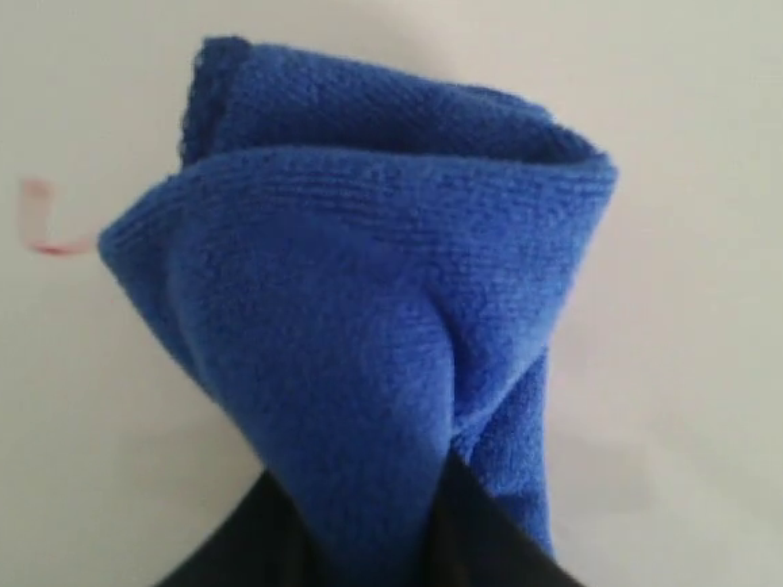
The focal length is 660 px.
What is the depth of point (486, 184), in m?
0.093
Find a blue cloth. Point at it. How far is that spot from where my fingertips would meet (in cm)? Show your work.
Where the fingertips would meet: at (365, 473), depth: about 12.0 cm
Blue cloth: at (353, 260), depth: about 9.0 cm
Ahead = object depth - fingertip depth = 9.0 - 12.0 = -3.0 cm
Right of the fingertips: about -0.1 cm
Down from the fingertips: about -3.7 cm
Distance = sqrt(ahead^2 + right^2 + down^2) = sqrt((-3.0)^2 + (-0.1)^2 + (-3.7)^2) = 4.8 cm
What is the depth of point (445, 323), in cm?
9.5
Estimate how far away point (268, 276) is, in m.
0.088
